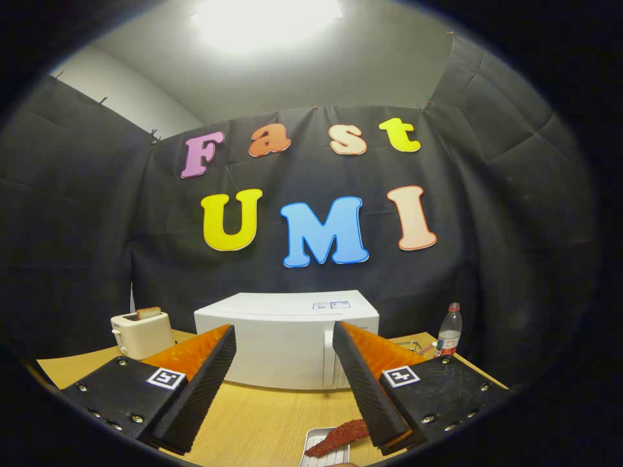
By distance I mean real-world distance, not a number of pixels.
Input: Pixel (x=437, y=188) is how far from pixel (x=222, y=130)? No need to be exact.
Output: 47 inches
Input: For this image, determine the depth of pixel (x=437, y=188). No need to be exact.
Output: 32 inches
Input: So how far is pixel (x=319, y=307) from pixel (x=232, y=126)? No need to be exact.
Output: 48 inches
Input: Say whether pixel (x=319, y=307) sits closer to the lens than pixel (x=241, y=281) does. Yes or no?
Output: yes
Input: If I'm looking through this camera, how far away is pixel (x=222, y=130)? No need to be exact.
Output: 41 inches
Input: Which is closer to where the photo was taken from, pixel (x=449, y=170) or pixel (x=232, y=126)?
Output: pixel (x=449, y=170)
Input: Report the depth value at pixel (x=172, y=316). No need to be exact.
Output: 29 inches
